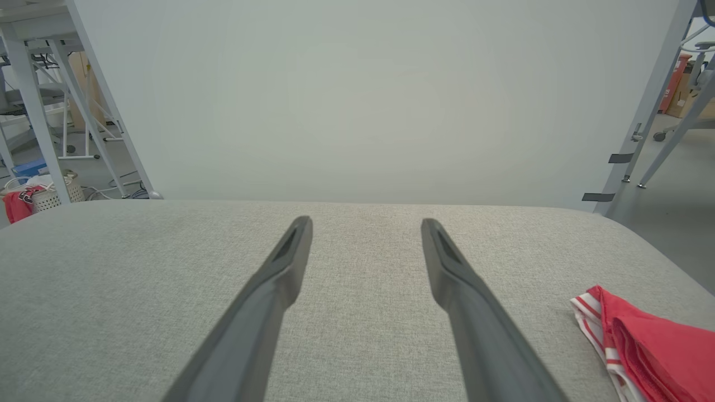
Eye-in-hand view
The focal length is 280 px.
How far is the garment located at column 642, row 341 from me, looking through this camera?
[A] 26.2 centimeters [B] 18.1 centimeters
B

Depth check: which is nearer the camera, pixel column 551, row 48 or pixel column 377, row 225?
[A] pixel column 551, row 48 [B] pixel column 377, row 225
B

Quick one: depth of pixel column 637, row 369?
[A] 45.6 centimeters [B] 18.3 centimeters [C] 28.9 centimeters [D] 72.2 centimeters
B

What distance is there between pixel column 551, row 48 and the garment located at column 642, row 341?
[A] 96.1 centimeters [B] 49.9 centimeters
B

Compare the depth of pixel column 84, row 170 and pixel column 614, row 307; which is closer to the camera?
[A] pixel column 84, row 170 [B] pixel column 614, row 307
B

Please report the distance between the lens and pixel column 585, row 74.
[A] 21.3 centimeters [B] 48.7 centimeters [C] 32.3 centimeters [D] 73.7 centimeters
B

